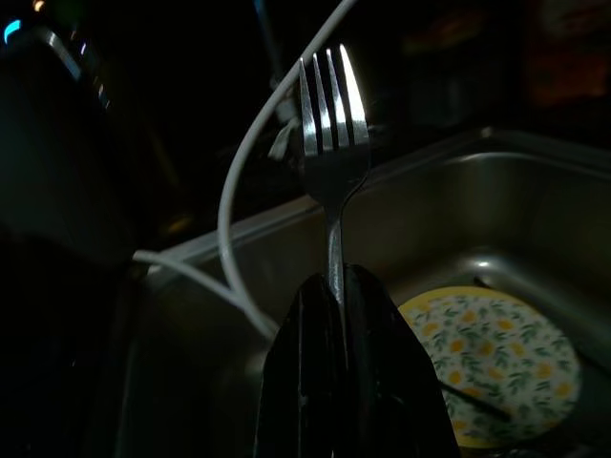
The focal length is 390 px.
Q: Does the fork at pixel (332,124) appear closer to the camera than point (585,313) in this picture? Reply YES or NO.
A: YES
Q: Tell me the distance between the camera and point (182,220). I need it in inches.
A: 19.7 in
Q: Let me know the depth of point (158,323). I need it in inches.
A: 16.5 in
Q: how far away is point (559,323) from the camera in this shot
I need it in inches.
A: 18.1 in
Q: Less than 20 in between the lens and point (73,229)? Reply YES or NO.
A: YES
Q: Point (94,93) closer than 30 in to the lens? Reply YES or NO.
A: YES
